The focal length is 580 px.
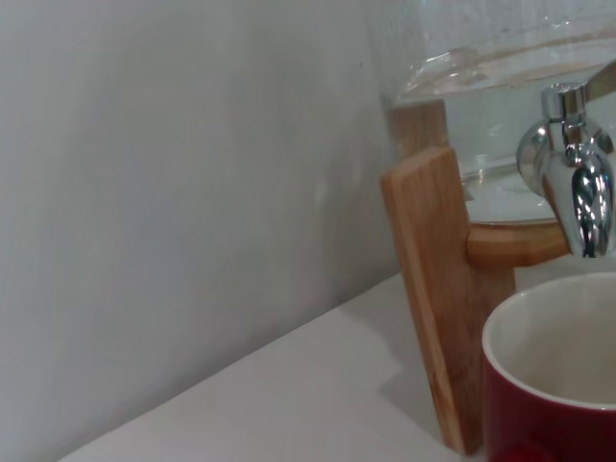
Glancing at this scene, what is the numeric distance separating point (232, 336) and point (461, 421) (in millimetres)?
189

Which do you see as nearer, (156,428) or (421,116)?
(421,116)

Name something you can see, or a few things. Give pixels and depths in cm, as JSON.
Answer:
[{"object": "cup", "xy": [553, 386], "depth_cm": 23.3}, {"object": "spout", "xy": [584, 184], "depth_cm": 19.3}]

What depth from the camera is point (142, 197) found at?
0.36 m

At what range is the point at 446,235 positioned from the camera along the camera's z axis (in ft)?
0.79

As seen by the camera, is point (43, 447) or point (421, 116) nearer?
point (421, 116)

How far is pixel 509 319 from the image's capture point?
22.5 centimetres

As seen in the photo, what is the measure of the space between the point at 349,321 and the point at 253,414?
3.95 inches

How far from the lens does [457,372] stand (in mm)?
259

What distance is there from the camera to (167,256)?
1.225 feet

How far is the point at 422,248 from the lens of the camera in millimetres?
236

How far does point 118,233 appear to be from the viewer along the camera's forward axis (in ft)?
1.16

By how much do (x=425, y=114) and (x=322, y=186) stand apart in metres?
0.17

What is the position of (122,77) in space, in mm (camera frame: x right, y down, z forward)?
(-101, -88, 334)

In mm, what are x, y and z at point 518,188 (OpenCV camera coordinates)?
(96, -20, 262)

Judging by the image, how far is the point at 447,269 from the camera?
245mm

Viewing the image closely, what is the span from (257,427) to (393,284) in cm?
16.2
